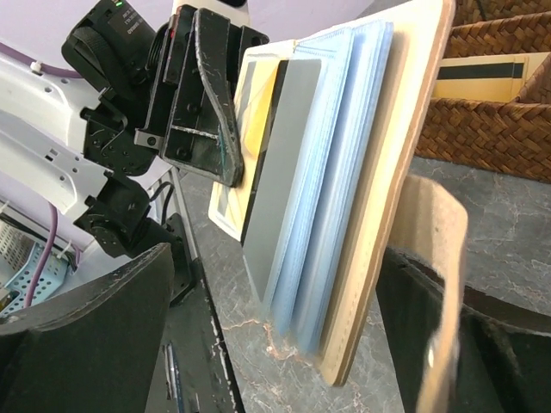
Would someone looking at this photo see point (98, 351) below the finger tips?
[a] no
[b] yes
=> [b]
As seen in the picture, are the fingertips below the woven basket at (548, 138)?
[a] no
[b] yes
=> [b]
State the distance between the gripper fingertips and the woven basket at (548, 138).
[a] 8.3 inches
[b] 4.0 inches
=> [a]
